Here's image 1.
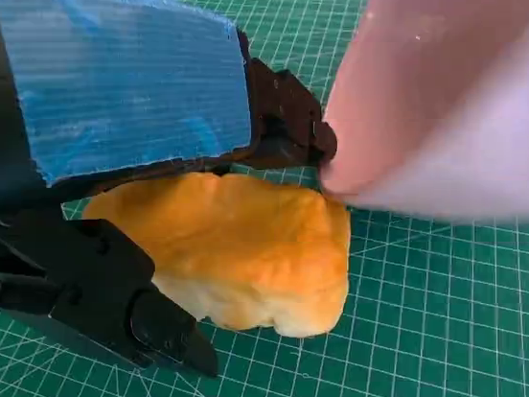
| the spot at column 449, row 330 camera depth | 157 millimeters |
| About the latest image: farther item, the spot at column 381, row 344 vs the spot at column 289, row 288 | the spot at column 381, row 344 |
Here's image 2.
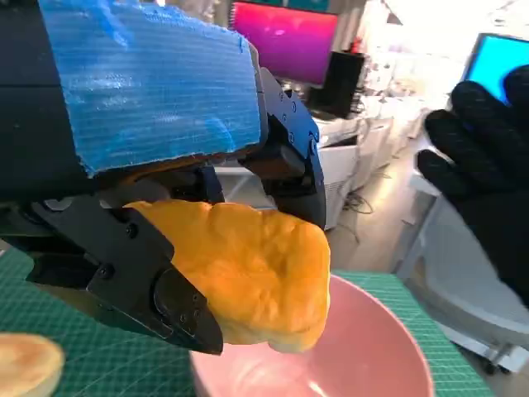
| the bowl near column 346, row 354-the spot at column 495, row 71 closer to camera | the bowl near column 346, row 354 |
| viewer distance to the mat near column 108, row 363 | 298 millimeters |
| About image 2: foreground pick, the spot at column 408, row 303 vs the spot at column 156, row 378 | the spot at column 156, row 378 |
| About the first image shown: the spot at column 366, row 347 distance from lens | 156 millimeters |
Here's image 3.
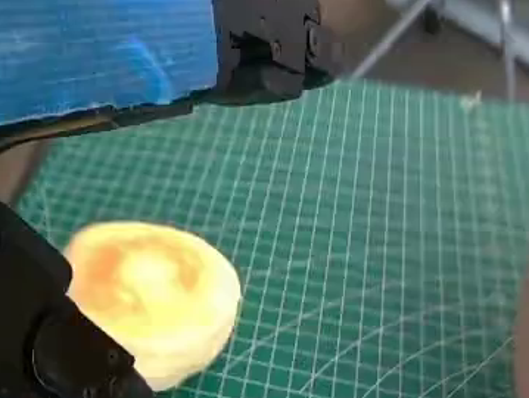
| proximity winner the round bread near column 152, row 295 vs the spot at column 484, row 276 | the round bread near column 152, row 295 |
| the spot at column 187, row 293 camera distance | 222 millimeters |
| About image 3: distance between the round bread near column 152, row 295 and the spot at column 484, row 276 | 172 millimeters |
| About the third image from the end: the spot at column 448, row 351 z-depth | 153 millimeters |
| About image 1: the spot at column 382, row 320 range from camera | 161 millimeters |
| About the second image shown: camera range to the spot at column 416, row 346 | 293 millimeters |
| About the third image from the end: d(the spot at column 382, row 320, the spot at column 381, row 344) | 10 millimeters |
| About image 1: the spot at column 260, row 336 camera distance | 161 millimeters |
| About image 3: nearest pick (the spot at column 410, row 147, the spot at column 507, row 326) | the spot at column 507, row 326 |
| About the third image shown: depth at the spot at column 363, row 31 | 1482 millimeters |
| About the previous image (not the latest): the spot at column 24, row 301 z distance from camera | 341 millimeters |
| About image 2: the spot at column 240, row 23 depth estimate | 1720 millimeters |
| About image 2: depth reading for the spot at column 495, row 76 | 1034 millimeters |
